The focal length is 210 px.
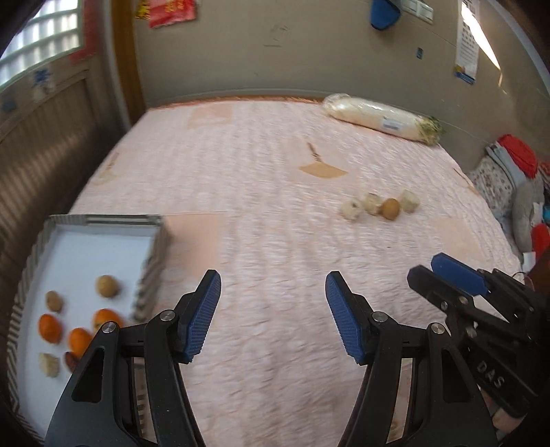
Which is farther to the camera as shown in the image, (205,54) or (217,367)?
(205,54)

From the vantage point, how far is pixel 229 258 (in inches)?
8.09

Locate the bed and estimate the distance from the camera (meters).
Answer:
[268, 165], 0.307 meters

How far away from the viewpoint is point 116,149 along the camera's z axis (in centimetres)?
34.9

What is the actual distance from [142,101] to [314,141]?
64.5 centimetres

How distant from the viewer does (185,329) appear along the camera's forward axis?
0.069 meters

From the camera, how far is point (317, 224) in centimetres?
23.9

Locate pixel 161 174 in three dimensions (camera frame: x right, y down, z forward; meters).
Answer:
(-0.171, -0.078, 0.289)

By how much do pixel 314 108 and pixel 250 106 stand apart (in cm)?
16.4

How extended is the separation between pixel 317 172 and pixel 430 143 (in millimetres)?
385

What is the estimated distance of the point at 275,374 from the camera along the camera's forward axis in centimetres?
13.9

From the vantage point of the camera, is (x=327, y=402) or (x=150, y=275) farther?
(x=150, y=275)

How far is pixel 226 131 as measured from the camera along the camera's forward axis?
1.234 ft

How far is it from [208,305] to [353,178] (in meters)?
0.279

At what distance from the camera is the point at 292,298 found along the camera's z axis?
0.182m

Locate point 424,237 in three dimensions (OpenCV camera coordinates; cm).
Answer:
(20.6, 1.8, 23.2)

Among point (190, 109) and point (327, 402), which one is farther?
point (190, 109)

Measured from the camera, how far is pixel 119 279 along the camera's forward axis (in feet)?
0.579
